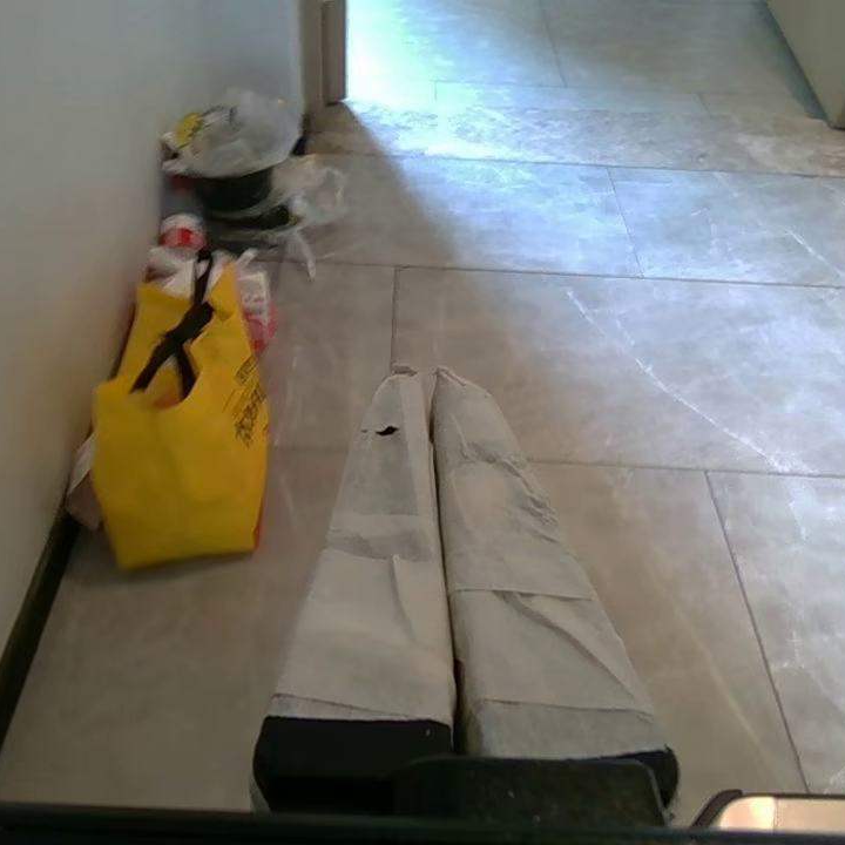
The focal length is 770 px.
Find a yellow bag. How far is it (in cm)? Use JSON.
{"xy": [194, 385], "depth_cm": 70.9}
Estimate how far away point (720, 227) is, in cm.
137.3
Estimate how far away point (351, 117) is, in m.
1.64
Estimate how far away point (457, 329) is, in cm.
116.9
